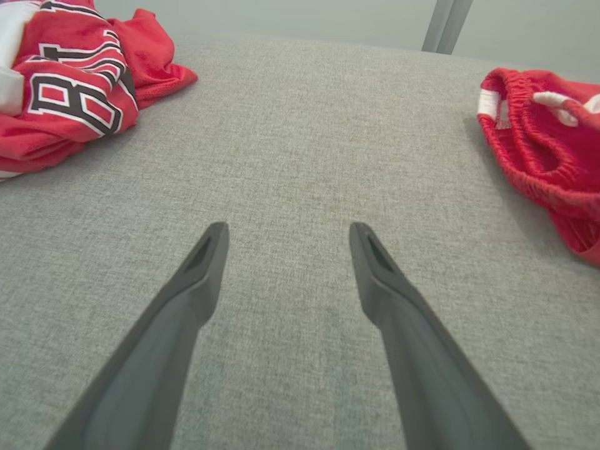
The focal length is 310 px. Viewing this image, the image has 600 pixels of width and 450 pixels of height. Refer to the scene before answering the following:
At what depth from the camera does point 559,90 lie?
0.196 metres

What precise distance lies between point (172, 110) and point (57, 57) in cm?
7.8

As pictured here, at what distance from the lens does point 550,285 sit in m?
0.150

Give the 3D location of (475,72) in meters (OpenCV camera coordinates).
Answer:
(0.175, -0.152, 0.304)

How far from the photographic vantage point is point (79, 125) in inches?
6.19

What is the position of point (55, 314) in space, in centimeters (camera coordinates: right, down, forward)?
(-10.8, 4.0, 12.8)

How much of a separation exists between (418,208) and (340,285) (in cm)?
6.7

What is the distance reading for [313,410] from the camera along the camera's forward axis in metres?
0.117

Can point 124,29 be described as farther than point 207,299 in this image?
Yes

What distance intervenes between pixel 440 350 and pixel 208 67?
0.293 metres

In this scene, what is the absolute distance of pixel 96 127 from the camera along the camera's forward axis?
167mm

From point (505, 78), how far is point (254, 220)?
186 mm

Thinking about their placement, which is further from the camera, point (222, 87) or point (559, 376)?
point (222, 87)

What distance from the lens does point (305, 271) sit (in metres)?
0.147

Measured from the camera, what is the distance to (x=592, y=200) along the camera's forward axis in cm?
13.9

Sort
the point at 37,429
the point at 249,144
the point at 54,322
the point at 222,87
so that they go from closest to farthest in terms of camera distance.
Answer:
the point at 37,429 → the point at 54,322 → the point at 249,144 → the point at 222,87

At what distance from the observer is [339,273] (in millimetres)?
147

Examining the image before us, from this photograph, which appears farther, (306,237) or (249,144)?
(249,144)

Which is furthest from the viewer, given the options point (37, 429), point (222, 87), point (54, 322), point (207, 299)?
point (222, 87)

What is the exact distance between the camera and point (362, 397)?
120 millimetres

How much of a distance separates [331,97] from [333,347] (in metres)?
0.193

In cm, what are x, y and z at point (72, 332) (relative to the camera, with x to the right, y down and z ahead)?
(-9.7, 4.6, 12.4)

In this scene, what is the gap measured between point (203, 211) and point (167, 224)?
2.0cm
